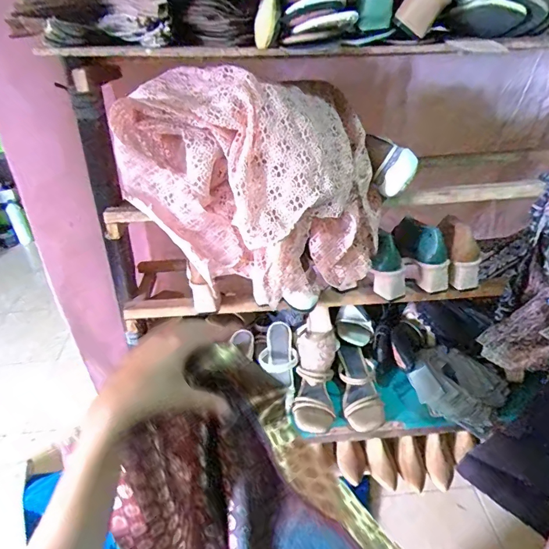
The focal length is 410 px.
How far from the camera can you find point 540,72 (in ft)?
3.428

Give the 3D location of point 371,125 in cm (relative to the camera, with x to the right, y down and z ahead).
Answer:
(25.6, -39.1, 108.4)

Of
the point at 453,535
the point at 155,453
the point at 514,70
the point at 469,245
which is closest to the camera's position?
the point at 155,453

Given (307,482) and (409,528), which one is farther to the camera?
(409,528)

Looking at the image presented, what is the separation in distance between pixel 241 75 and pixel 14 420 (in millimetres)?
1628

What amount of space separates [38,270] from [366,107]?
2238 millimetres

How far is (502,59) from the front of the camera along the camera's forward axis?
3.330ft

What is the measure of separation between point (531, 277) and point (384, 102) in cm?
55.9

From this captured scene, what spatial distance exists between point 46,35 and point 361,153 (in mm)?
488

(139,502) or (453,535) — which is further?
(453,535)

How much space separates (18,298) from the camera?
7.226 feet

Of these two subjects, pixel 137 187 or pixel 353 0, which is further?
pixel 137 187

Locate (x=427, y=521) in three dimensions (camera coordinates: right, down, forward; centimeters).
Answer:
(46.6, 75.3, 125.7)

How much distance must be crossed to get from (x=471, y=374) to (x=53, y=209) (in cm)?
88.4

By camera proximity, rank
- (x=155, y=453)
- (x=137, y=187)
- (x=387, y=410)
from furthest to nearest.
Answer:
(x=387, y=410) > (x=137, y=187) > (x=155, y=453)

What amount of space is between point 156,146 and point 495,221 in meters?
0.996

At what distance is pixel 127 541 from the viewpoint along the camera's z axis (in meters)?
0.431

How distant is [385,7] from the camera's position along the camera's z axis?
552 mm

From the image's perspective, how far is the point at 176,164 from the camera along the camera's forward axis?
663 millimetres

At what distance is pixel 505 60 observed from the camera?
1.024 meters

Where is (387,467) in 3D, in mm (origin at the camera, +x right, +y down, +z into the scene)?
(313, 535, 1139)

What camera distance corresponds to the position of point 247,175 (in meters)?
0.583

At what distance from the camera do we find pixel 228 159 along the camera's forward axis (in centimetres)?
58.8
